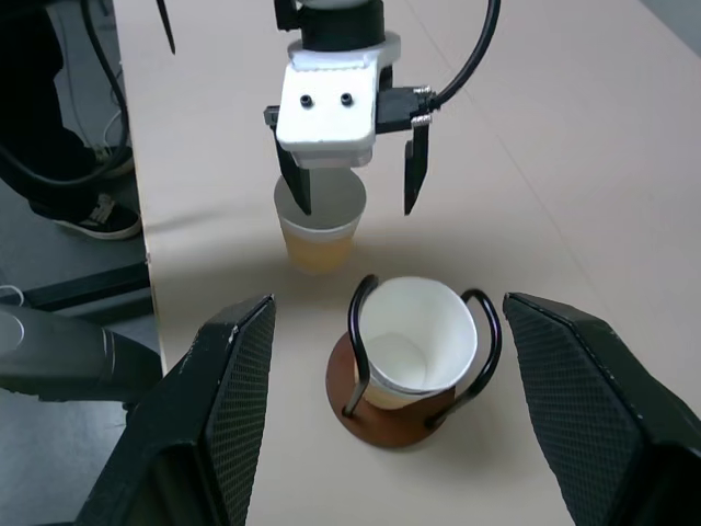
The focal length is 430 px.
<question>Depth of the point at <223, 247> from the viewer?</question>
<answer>approximately 40.0 centimetres</answer>
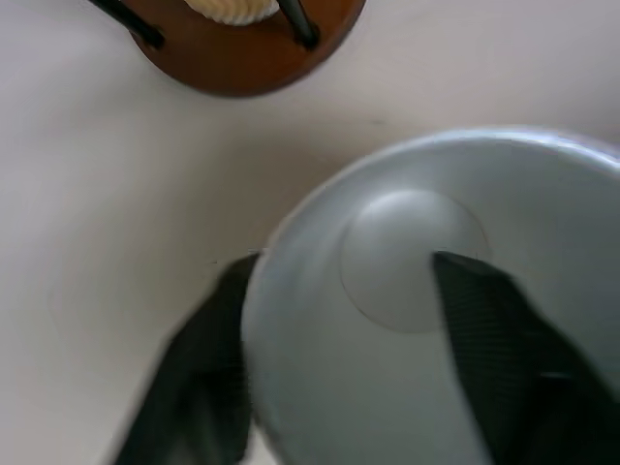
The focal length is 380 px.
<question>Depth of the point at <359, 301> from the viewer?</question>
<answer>approximately 12.6 centimetres</answer>
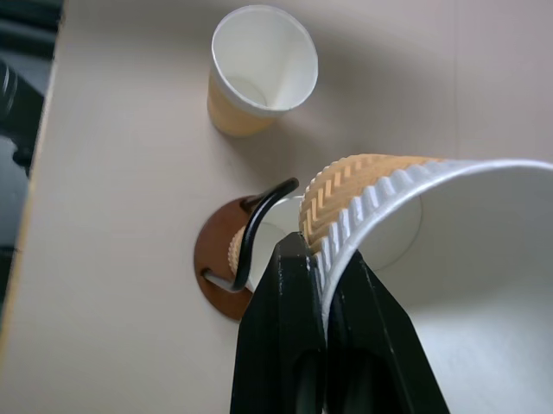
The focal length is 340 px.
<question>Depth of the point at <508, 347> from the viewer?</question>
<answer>approximately 10.4 centimetres</answer>
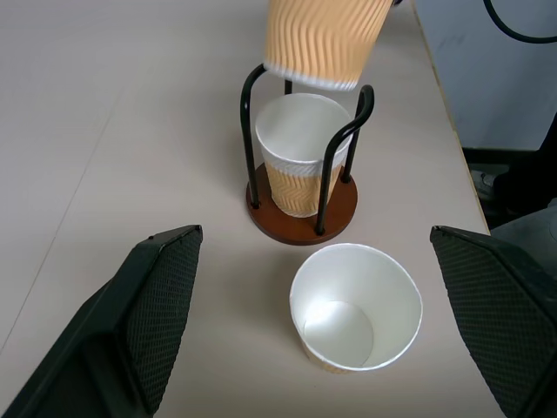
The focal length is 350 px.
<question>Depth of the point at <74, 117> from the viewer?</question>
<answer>approximately 37.4 centimetres</answer>
